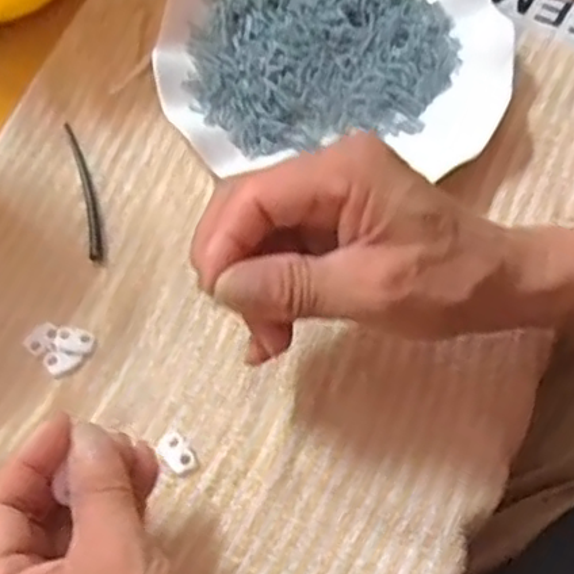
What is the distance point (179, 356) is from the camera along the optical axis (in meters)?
0.374

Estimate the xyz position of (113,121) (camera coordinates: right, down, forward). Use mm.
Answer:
(-95, -89, 431)

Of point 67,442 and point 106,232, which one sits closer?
point 67,442

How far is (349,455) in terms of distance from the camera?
0.352 metres

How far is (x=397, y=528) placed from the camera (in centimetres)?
33.7

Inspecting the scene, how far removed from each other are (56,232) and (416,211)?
0.658 feet

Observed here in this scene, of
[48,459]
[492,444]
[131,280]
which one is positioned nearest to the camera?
[48,459]

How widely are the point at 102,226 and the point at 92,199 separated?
0.017 meters

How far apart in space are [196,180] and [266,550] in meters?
0.195

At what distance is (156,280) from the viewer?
392 millimetres

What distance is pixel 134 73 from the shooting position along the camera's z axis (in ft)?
1.457

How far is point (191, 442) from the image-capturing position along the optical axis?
35.2 centimetres

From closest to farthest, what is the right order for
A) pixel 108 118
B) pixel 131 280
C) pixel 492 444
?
pixel 492 444, pixel 131 280, pixel 108 118

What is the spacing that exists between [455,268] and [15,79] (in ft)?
1.016

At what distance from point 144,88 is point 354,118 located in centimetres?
11.6

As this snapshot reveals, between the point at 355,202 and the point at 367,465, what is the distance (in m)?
0.129

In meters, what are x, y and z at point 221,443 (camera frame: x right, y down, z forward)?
(-0.031, 0.073, 0.352)

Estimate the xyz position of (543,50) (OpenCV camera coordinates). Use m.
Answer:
(0.140, -0.127, 0.454)

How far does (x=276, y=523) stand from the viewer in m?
0.337

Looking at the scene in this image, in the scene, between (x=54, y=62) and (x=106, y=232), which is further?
(x=54, y=62)

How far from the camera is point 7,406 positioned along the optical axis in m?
0.356

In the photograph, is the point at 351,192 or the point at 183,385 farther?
the point at 183,385

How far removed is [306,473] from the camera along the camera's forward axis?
34.6 centimetres
